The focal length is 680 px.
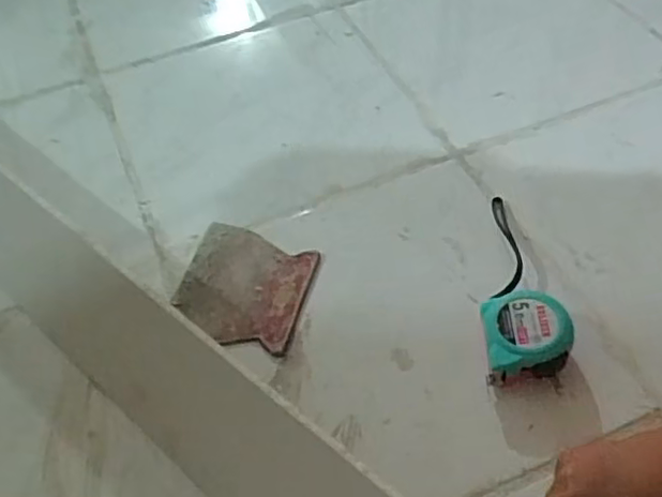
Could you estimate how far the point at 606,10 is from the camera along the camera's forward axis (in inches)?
31.75

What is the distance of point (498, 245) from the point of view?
1.926 ft

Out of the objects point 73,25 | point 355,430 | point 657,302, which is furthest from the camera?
point 73,25

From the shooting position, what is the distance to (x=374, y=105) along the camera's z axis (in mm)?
723

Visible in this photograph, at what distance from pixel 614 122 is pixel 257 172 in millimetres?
365

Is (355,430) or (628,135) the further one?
(628,135)

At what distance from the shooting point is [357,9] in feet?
2.76

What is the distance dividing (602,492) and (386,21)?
634 mm

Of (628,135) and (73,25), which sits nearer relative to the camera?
(628,135)

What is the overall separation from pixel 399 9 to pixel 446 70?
0.14 metres

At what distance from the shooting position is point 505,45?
30.48 inches

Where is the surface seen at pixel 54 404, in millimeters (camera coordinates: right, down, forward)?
(-215, 121, 527)

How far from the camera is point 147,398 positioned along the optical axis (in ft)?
1.63

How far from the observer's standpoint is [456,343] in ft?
1.76

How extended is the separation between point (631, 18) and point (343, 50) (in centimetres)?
34.0

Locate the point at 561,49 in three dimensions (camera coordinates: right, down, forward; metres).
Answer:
(0.258, -0.222, 0.757)

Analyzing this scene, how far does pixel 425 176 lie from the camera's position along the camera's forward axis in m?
0.65

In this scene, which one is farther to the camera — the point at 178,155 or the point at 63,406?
the point at 178,155

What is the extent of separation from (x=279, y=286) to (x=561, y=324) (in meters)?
0.23

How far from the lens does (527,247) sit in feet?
1.95

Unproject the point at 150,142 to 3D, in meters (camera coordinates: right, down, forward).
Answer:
(-0.186, -0.109, 0.699)

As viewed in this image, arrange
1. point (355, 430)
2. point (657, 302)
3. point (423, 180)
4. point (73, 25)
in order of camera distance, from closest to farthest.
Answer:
point (355, 430) < point (657, 302) < point (423, 180) < point (73, 25)

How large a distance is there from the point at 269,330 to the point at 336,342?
57 millimetres
